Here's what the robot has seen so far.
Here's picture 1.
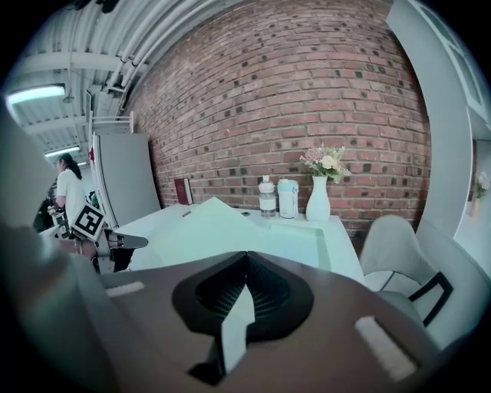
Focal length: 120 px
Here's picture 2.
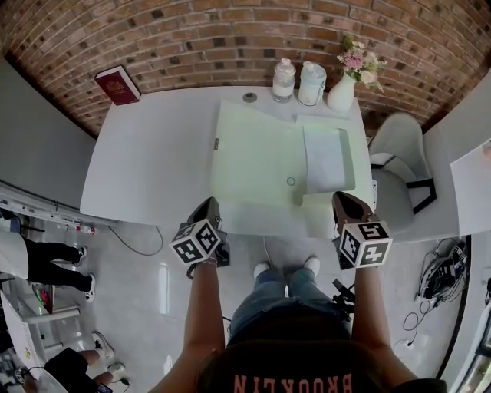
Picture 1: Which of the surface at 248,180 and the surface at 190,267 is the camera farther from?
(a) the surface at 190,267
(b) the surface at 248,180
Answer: b
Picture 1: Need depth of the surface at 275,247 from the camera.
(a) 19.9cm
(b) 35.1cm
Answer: b
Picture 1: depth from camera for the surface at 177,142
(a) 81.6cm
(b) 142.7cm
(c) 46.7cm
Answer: a
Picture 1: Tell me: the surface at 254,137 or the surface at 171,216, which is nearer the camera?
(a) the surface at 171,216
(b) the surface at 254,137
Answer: b
